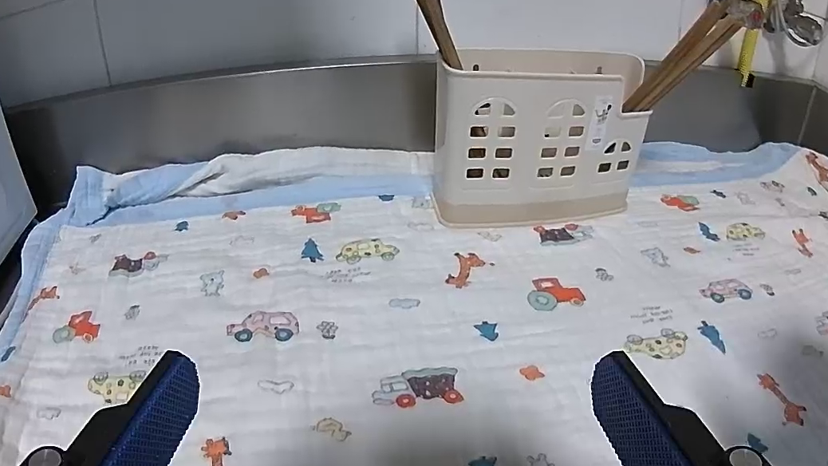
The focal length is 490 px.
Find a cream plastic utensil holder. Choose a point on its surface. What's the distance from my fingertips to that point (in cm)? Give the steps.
Where the fingertips would meet: at (394, 345), depth ≈ 13.1 cm
Cream plastic utensil holder: at (537, 139), depth ≈ 38.5 cm
Ahead = object depth - fingertip depth = 38.5 - 13.1 = 25.4 cm
Right of the fingertips ≈ 11.6 cm
Down from the fingertips ≈ -9.8 cm
Straight-line distance = sqrt(ahead^2 + right^2 + down^2) = sqrt(25.4^2 + 11.6^2 + (-9.8)^2) = 29.6 cm
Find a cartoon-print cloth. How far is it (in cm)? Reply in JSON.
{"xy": [390, 339], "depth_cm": 32.4}
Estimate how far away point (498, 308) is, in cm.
34.7
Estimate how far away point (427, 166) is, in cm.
50.3
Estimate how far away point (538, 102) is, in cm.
36.4
